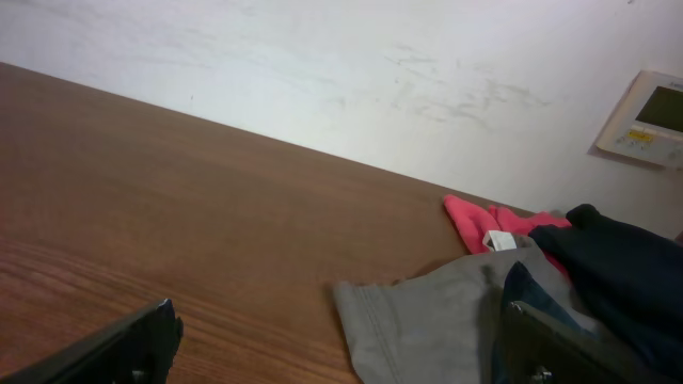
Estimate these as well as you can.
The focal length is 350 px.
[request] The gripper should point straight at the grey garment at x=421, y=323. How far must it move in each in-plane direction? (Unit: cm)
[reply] 7.6 to the right, then 17.6 down
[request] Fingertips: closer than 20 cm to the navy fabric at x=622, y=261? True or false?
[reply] false
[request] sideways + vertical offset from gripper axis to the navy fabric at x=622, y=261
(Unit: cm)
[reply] 30.2 to the right, then 14.9 down
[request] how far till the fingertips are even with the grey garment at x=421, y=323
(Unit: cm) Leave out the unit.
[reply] 17.2
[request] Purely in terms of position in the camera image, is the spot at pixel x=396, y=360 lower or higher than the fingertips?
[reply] lower
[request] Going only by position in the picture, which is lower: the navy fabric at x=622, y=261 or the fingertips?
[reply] the fingertips
